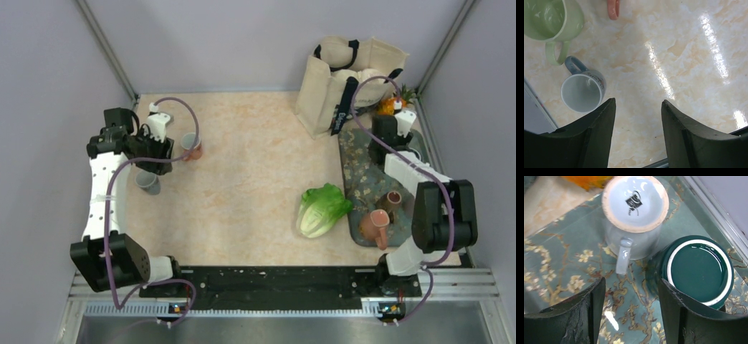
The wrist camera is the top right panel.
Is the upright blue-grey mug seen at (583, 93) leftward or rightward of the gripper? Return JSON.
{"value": "left"}
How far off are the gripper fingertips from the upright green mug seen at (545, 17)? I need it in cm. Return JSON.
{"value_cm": 28.0}
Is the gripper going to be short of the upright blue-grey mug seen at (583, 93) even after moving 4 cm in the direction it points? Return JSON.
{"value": true}
